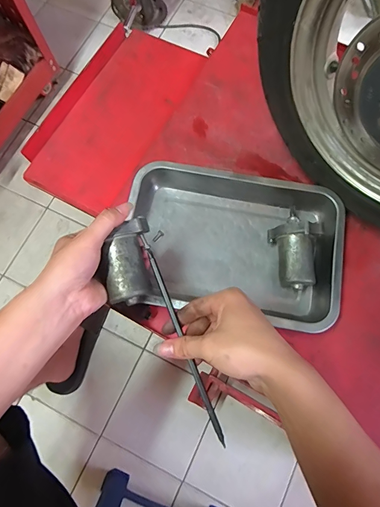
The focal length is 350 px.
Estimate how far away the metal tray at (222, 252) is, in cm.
50.8
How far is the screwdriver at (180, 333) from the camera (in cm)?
36.7
